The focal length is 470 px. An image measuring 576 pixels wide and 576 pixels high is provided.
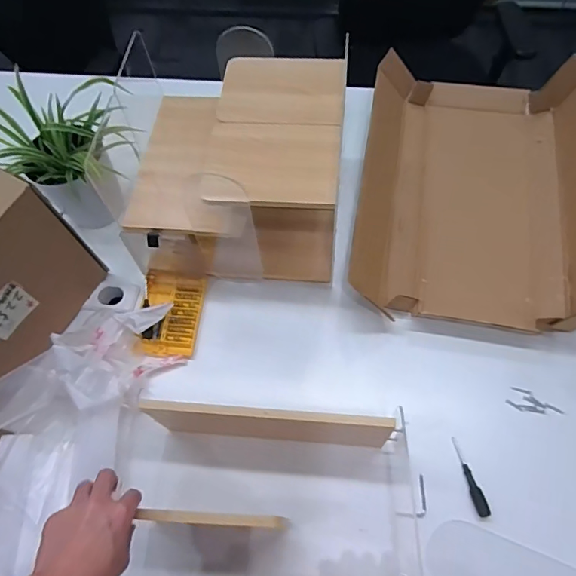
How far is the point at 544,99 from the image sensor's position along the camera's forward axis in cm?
98.2

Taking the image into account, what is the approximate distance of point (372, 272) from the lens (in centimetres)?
85.1

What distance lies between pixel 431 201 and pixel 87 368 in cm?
69.5

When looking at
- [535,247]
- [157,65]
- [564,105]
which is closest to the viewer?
[535,247]

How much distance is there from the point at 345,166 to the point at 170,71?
1.788 m

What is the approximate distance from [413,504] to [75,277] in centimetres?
66.4

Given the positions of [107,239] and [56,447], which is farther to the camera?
[107,239]

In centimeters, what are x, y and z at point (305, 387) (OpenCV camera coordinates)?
(3.0, 16.8, 79.5)

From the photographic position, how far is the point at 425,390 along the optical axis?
0.760 metres

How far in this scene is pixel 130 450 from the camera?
0.751 metres

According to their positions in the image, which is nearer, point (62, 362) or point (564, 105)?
point (62, 362)

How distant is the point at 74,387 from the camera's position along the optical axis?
71.6cm

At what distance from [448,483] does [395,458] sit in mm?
83

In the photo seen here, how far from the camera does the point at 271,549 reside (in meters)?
0.681

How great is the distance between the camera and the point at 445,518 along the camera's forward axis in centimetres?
67.9

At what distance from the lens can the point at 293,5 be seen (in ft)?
7.908

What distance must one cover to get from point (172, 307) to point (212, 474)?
292mm

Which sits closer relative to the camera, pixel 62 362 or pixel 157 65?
pixel 62 362

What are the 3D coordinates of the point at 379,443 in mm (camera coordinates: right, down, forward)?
(141, 240, 725)

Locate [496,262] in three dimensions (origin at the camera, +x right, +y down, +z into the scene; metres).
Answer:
(0.378, -0.046, 0.853)

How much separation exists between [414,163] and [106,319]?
26.55 inches

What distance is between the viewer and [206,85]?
926 millimetres

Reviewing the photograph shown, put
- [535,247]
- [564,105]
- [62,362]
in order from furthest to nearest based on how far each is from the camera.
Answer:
[564,105] > [535,247] > [62,362]
